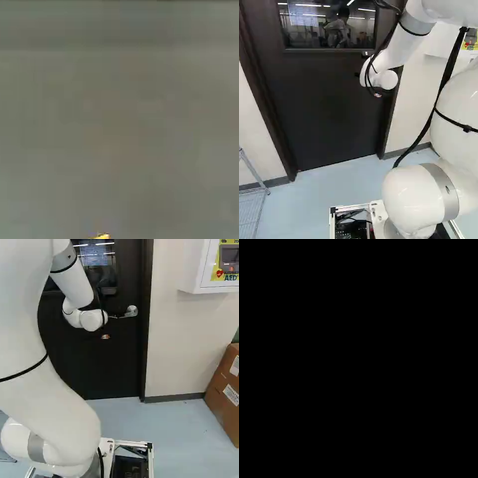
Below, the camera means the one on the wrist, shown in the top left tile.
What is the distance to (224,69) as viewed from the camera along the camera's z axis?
168 mm

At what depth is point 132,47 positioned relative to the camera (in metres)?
0.174

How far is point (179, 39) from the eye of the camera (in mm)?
168

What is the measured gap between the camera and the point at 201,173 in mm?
195

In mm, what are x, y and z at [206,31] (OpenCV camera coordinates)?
(50, -51, 164)

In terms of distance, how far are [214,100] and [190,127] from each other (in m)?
0.024

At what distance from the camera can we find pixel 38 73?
18.8 centimetres

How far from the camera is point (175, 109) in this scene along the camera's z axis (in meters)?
0.182

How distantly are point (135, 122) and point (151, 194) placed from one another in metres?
0.059

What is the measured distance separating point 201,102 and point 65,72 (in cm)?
8.3

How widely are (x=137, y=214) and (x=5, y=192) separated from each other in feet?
0.313

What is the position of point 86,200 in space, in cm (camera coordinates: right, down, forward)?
(-2.5, 6.2, 21.6)

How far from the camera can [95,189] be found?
211mm

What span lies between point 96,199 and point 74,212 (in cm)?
2.1

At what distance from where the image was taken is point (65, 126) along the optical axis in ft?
0.647

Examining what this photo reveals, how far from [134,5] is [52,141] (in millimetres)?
99

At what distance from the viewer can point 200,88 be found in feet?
0.574

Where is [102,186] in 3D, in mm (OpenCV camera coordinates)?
(-13, 50, 210)
